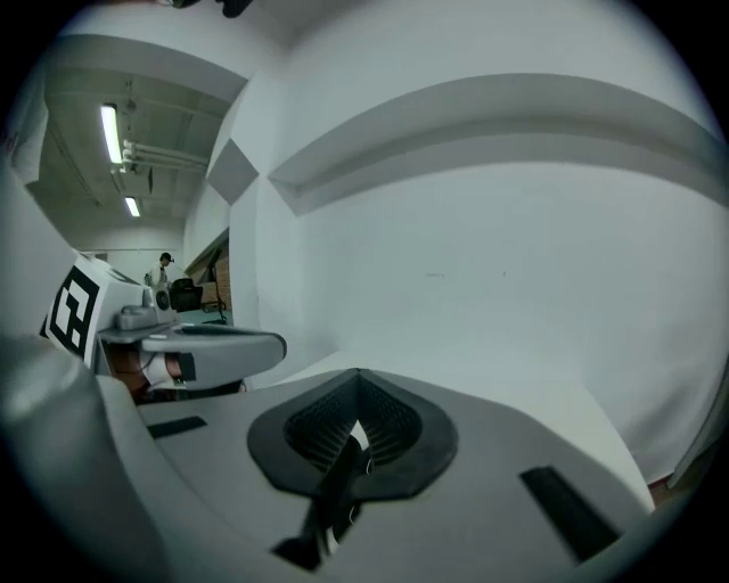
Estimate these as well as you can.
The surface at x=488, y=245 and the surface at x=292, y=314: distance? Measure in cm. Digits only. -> 77.5
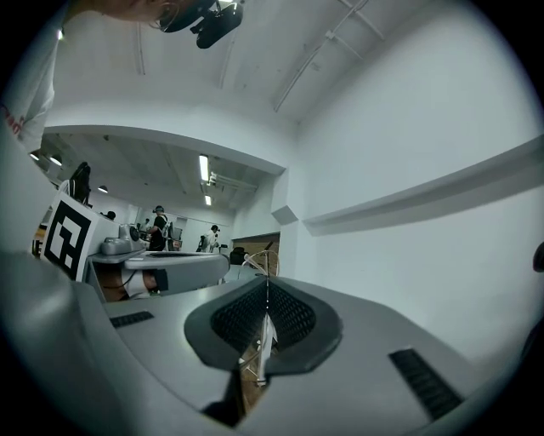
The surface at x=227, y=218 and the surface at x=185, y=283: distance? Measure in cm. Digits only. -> 613.7
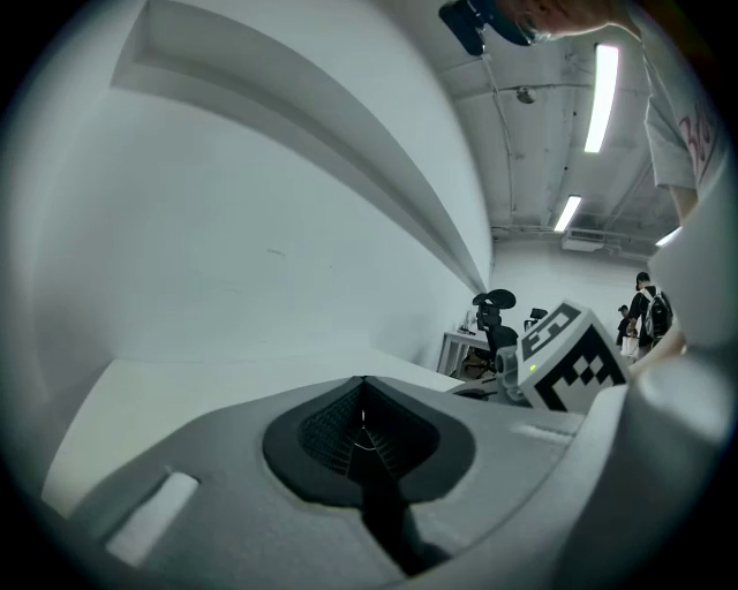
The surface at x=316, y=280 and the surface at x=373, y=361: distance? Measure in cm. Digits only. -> 34.5
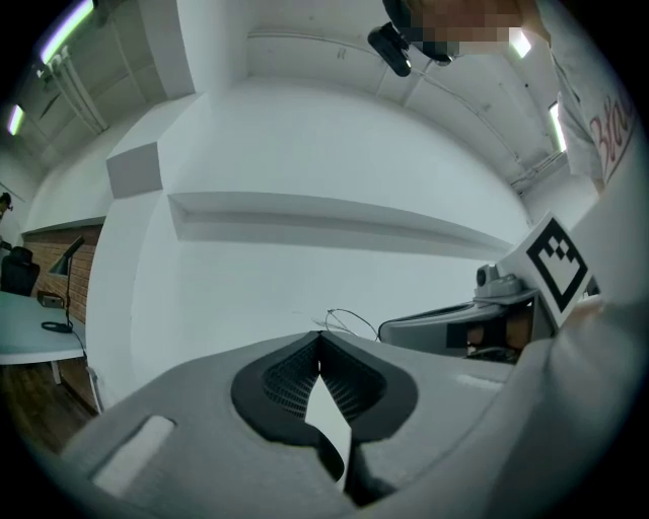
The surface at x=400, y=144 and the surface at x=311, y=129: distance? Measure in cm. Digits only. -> 60.9
